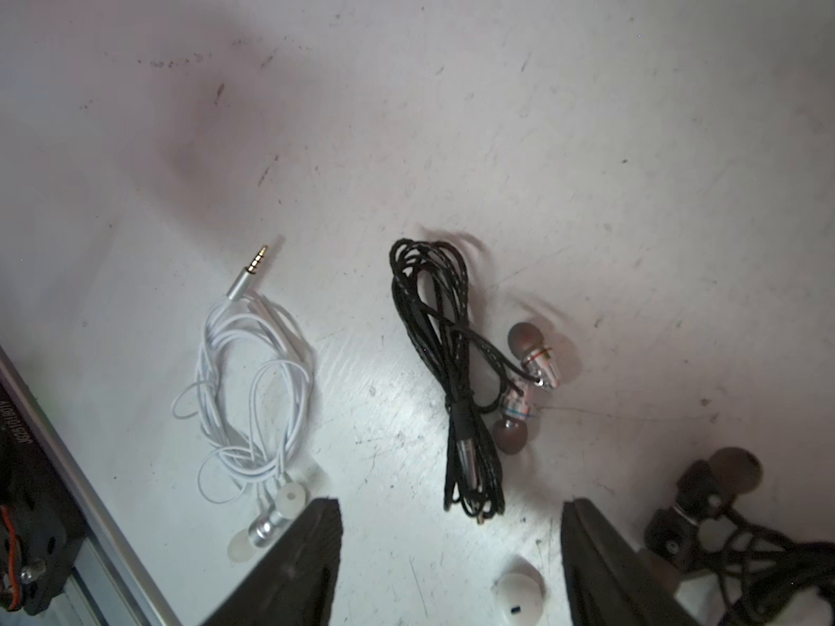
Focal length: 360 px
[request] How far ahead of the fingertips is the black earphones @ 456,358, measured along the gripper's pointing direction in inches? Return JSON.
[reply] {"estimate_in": 2}
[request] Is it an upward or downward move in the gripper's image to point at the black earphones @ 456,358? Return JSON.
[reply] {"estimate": "up"}
